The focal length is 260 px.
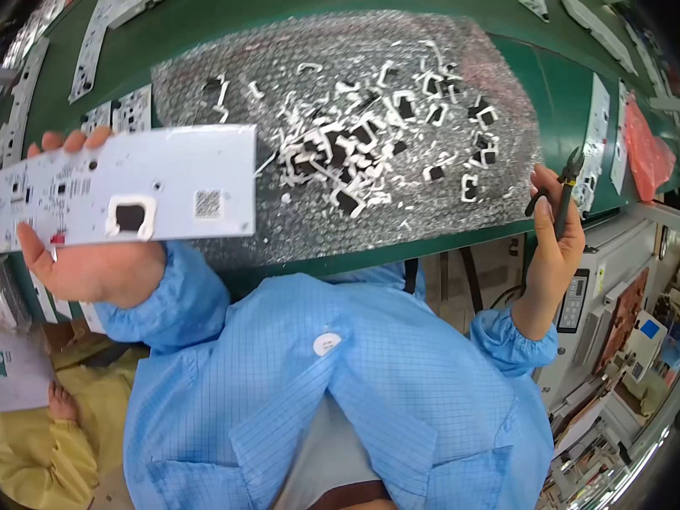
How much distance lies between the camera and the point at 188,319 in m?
0.19

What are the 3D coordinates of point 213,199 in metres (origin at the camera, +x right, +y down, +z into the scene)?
(-0.078, -0.034, 0.144)

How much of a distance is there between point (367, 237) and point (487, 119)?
224 millimetres

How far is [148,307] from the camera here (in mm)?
144

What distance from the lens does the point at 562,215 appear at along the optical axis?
0.594 feet

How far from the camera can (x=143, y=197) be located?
0.12 metres

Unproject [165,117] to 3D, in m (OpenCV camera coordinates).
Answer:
(-0.205, -0.166, 0.228)

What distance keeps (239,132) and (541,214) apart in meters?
0.27

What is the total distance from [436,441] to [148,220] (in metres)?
0.23

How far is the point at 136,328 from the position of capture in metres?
0.14

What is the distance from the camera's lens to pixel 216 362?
17.7 centimetres

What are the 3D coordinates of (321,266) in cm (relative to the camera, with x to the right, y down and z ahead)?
(-2.2, 1.4, 31.5)

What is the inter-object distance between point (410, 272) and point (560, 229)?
0.24m

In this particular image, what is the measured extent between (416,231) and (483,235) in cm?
9.8

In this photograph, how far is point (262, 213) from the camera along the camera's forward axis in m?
0.29

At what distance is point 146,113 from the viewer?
227 mm

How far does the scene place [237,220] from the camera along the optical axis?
0.15 m
